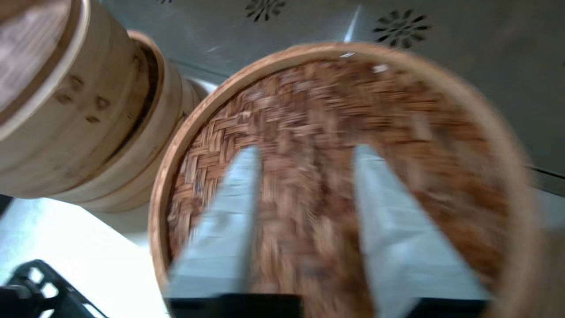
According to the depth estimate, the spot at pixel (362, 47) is 9.1 inches from the camera.
